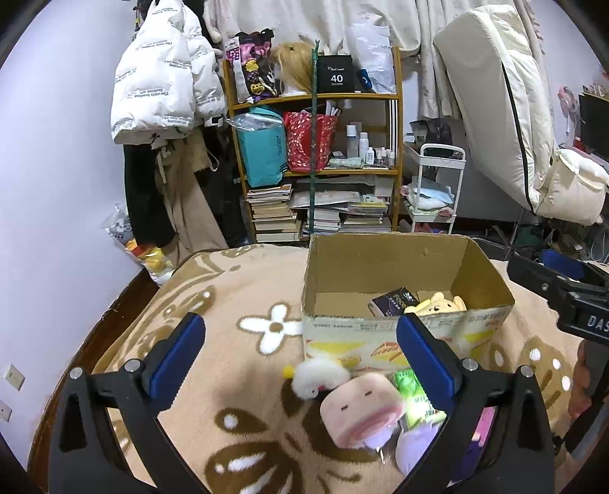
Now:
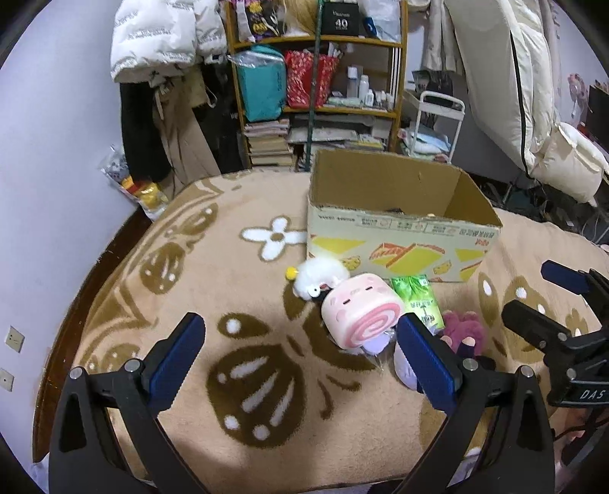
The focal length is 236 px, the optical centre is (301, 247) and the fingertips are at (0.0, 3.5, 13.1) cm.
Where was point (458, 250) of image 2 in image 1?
[467, 335]
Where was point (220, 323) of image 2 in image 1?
[217, 417]
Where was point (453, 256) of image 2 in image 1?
[462, 341]
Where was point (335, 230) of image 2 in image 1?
[331, 336]
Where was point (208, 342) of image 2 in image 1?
[205, 435]
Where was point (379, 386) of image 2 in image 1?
[380, 477]
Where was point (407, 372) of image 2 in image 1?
[408, 462]
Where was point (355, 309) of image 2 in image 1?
[353, 414]
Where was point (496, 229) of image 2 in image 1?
[508, 307]
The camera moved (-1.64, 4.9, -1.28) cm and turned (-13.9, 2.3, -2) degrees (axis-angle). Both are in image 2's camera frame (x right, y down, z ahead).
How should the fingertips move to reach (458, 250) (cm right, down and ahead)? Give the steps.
In image 1: (467, 335)
Lens distortion: too large to triangulate
Estimated depth: about 23.8 cm
Right of the camera: about 19.0 cm
Down from the camera: about 0.3 cm
Offset = (right, down, depth) - fingertips = (19.0, 0.3, 23.8) - (0.0, 3.5, 13.1) = (19.0, -3.2, 10.7) cm
If I closed now, would that point be between the fingertips? no
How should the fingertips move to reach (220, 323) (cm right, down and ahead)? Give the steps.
In image 1: (217, 417)
Lens distortion: too large to triangulate
Estimated depth: about 25.6 cm
Right of the camera: about -9.6 cm
Down from the camera: about 8.9 cm
Offset = (right, down, depth) - fingertips = (-9.6, 8.9, 25.6) - (0.0, 3.5, 13.1) = (-9.6, 5.4, 12.5) cm
If I closed now, would that point be between the fingertips? no
